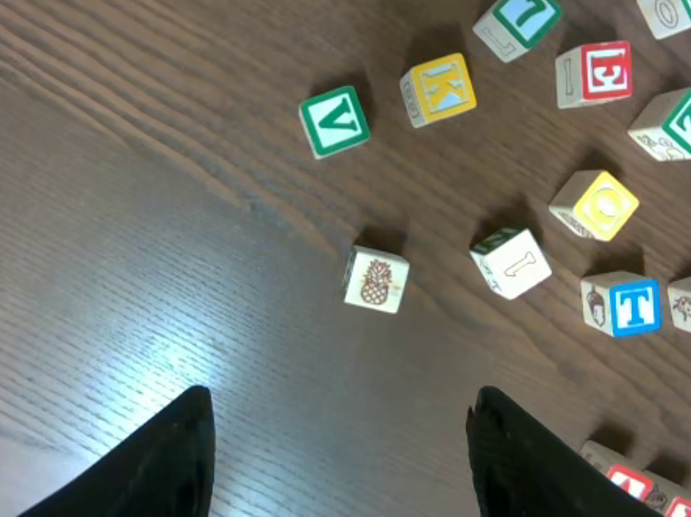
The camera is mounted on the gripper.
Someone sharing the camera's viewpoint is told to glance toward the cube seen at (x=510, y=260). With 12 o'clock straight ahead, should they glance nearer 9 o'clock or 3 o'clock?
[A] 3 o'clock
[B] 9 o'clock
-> [A]
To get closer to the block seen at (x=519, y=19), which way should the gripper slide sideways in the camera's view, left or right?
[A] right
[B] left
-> [A]
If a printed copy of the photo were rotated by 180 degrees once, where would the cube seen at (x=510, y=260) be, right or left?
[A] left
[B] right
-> [A]
